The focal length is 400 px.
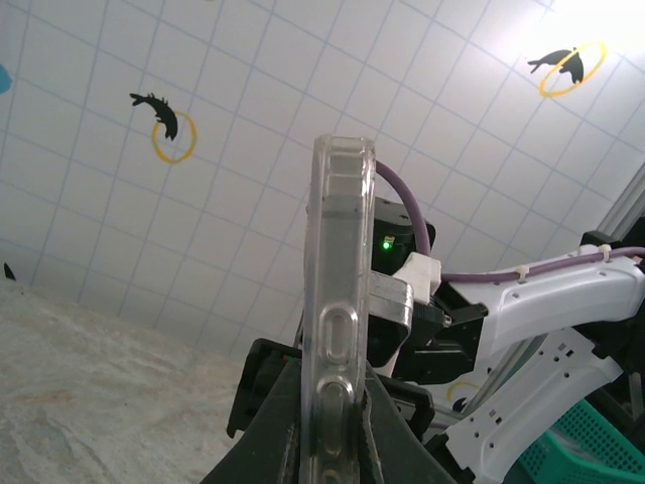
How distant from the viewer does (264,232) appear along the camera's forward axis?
0.676m

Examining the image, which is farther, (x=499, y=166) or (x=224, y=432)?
(x=499, y=166)

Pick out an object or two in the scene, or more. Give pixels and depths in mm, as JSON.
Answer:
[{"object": "teal basket", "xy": [595, 444], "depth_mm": 840}, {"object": "phone case", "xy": [338, 304], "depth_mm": 74}]

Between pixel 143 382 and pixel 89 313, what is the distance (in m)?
0.161

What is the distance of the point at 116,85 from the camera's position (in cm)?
57.8

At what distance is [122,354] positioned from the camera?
1.854ft

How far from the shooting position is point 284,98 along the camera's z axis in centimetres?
60.5

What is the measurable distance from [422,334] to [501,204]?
23.57 inches

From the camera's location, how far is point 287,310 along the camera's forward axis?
730mm

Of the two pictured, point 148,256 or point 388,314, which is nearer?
point 388,314

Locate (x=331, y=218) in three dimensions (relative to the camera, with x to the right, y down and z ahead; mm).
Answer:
(2, -5, 74)

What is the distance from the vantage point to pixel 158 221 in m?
0.653

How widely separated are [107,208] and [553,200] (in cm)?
76.8

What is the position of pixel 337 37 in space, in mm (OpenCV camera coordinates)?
(23, -305, 582)

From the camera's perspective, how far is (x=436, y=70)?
61.0 centimetres

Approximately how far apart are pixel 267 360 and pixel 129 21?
0.567m

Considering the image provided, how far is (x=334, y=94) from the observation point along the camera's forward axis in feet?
1.999

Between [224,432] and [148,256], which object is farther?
[148,256]
